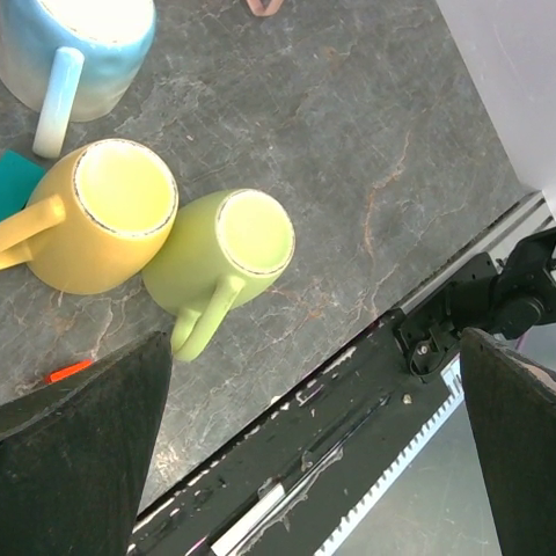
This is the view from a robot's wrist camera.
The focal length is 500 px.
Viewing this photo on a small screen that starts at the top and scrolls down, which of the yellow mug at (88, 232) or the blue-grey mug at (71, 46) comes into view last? the yellow mug
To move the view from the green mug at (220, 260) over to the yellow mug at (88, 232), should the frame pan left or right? left
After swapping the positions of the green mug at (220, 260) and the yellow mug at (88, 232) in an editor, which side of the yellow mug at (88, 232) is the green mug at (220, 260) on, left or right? left
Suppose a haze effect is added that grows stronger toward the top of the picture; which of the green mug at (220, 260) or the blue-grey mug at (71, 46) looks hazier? the blue-grey mug
